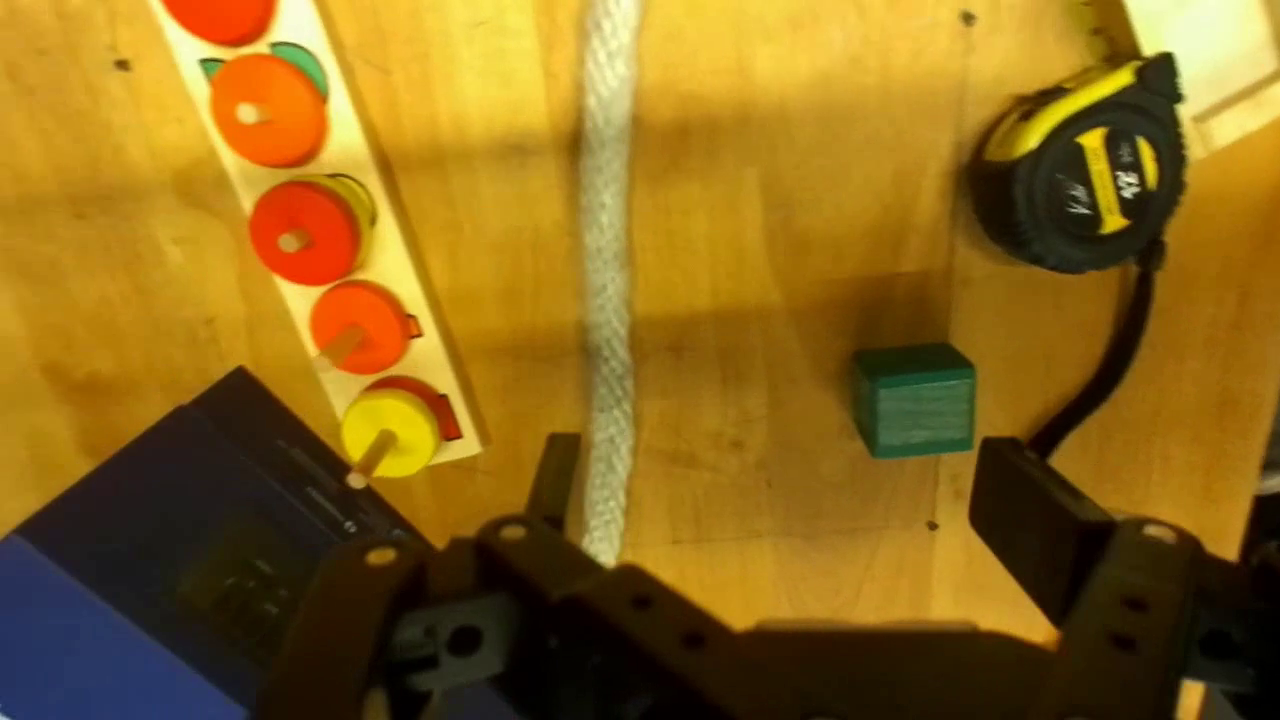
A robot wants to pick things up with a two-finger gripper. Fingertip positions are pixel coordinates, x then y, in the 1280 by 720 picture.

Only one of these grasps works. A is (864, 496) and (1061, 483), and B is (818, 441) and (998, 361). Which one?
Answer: B

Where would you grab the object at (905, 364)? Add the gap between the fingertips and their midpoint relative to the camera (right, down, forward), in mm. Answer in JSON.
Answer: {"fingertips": [[826, 396], [979, 381]], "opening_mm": 61, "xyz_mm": [105, 10, 298]}

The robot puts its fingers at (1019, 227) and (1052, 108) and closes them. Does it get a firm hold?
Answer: No

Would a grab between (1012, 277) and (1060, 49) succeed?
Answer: Yes

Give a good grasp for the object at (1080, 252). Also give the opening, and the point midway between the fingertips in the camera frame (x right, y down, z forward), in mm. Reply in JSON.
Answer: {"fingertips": [[1009, 276], [1118, 22]], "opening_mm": 90, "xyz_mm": [150, -74, 263]}

